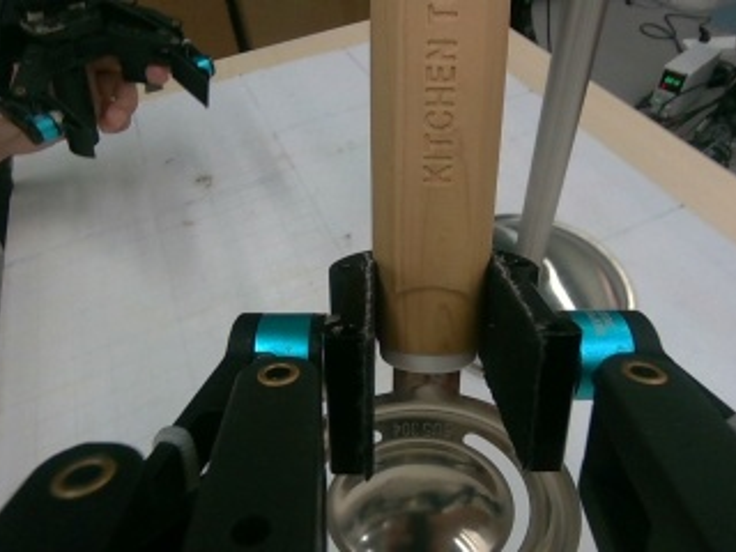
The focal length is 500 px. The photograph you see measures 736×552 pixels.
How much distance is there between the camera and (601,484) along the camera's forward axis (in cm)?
6.6

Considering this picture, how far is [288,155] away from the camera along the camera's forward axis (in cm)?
46.9

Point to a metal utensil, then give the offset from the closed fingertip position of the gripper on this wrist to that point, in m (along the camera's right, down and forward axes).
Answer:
[454, 484], offset (0.004, 0.029, -0.028)

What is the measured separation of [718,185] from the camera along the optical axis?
1.325 ft

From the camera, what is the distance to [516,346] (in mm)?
80

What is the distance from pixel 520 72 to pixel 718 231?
0.274 meters

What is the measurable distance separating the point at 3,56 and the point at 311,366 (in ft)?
1.153

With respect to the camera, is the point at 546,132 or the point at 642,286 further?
the point at 642,286

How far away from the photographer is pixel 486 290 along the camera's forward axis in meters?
0.095

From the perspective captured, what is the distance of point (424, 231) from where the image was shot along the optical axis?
88mm

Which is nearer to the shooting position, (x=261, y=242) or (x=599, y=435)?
(x=599, y=435)

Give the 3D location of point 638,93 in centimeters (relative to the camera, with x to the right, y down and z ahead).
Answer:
(91.2, -61.7, 165.9)

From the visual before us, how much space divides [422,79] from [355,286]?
0.036 meters

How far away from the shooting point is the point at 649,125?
1.571 ft

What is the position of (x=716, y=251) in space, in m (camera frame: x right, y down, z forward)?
(0.248, -0.017, 0.349)

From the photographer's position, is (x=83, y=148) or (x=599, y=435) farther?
(x=83, y=148)

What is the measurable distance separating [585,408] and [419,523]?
233 mm

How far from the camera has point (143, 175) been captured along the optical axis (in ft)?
1.535
